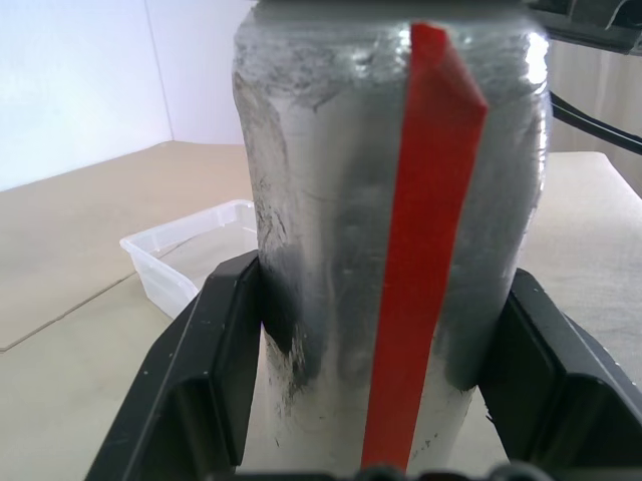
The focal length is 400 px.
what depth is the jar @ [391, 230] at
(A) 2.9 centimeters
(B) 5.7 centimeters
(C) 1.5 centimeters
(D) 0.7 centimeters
B

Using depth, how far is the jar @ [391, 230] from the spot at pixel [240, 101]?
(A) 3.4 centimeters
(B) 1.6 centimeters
A

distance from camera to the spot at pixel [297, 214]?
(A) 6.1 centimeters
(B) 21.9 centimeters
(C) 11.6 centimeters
A

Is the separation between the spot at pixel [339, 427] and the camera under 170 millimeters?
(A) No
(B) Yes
B

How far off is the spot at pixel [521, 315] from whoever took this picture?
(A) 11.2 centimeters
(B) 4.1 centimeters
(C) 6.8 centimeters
C

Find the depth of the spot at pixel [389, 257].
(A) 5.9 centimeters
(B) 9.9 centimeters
A

